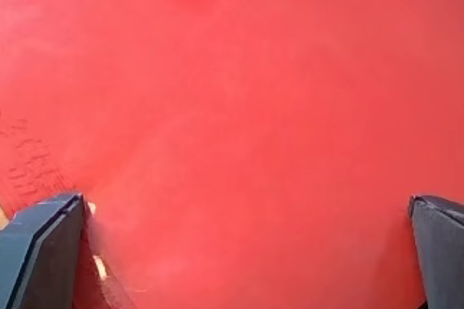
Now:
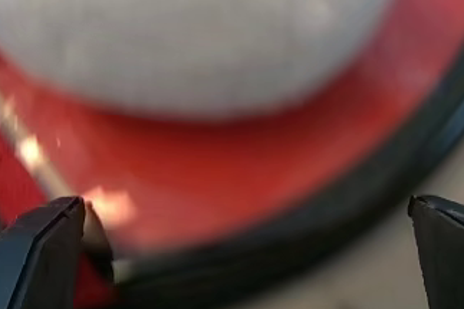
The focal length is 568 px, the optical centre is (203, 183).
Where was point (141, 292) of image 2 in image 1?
out of view
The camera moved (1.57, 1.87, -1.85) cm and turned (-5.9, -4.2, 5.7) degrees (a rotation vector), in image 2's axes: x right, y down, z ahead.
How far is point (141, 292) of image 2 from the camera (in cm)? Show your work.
Same point in image 1: out of view, so can't triangulate
Depth by eye ~ 12.6 cm
